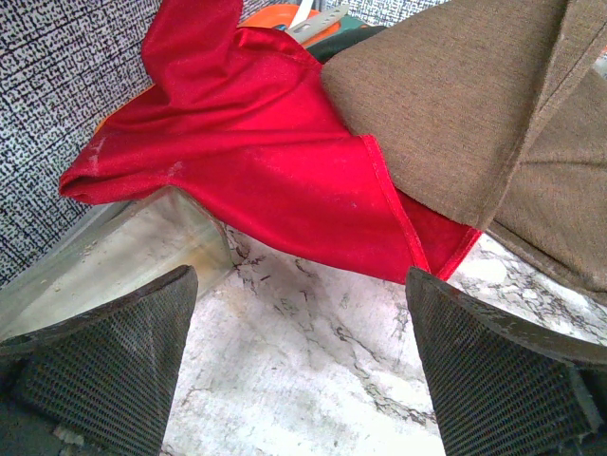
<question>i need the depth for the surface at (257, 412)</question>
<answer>~19.6 centimeters</answer>
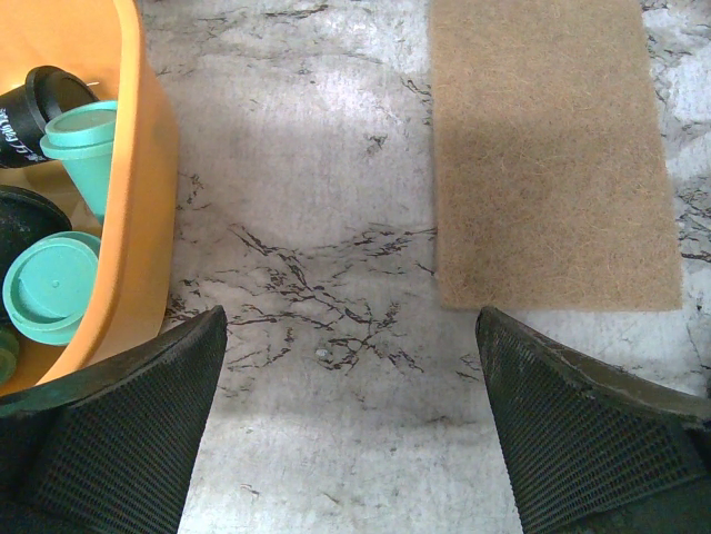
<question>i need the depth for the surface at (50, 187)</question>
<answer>~18.6 centimeters</answer>
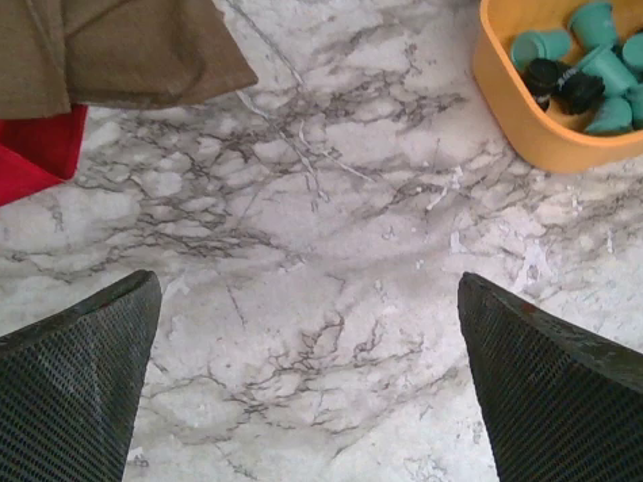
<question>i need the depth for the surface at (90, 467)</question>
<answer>~10.6 centimeters</answer>
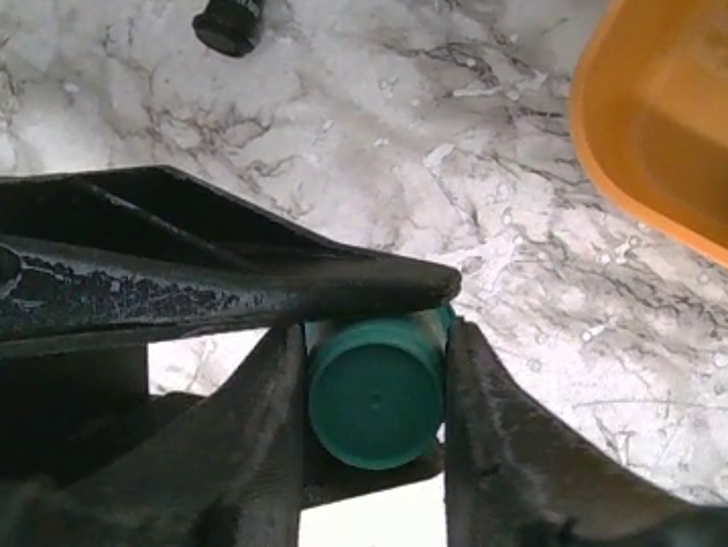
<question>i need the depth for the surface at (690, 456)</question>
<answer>~33.3 centimeters</answer>
